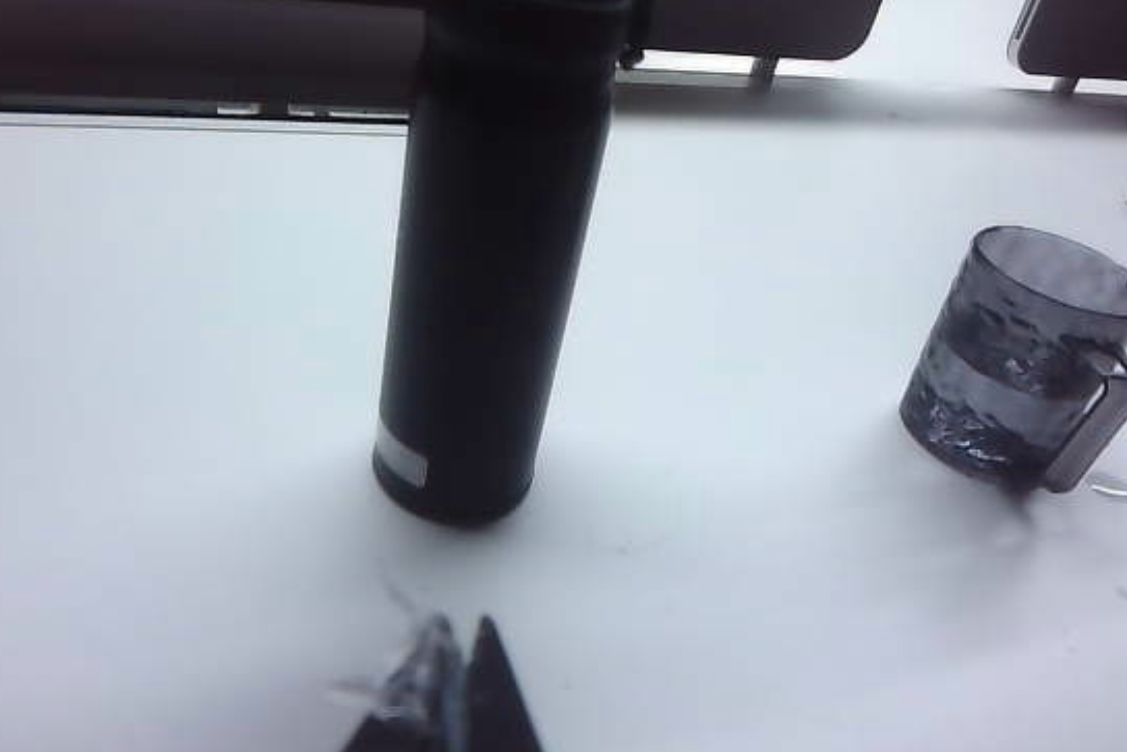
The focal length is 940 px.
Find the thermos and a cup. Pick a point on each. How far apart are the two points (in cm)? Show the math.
Thermos: pixel (498, 222), depth: about 28.5 cm
Cup: pixel (1022, 357), depth: about 39.9 cm
Gap in the image plane: about 22.1 cm
Depth gap = 39.9 - 28.5 = 11.4 cm
Distance = sqrt(gap in the image plane^2 + depth gap^2) = sqrt(22.1^2 + 11.4^2) = 24.9 cm
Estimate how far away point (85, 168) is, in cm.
52.5
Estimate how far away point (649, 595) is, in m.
0.339
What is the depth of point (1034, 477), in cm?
42.8
